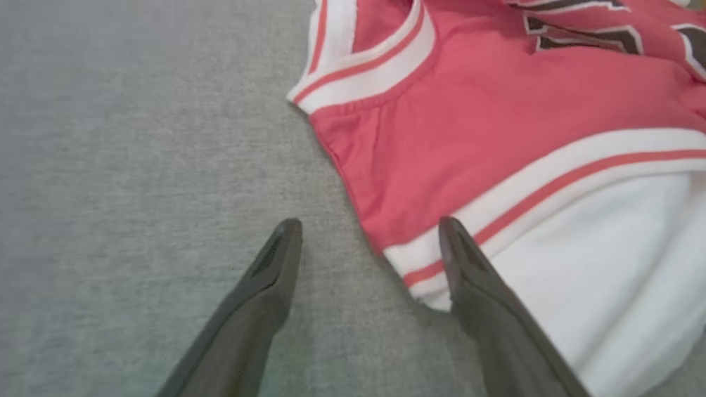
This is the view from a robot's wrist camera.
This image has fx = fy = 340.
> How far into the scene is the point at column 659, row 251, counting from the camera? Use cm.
9.8 centimetres
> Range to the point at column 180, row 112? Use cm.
13.4 centimetres
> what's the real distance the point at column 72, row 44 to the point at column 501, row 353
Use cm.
20.0 centimetres
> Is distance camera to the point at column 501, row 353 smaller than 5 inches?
yes
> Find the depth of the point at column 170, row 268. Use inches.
4.1 inches
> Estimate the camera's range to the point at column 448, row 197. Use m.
0.110 metres
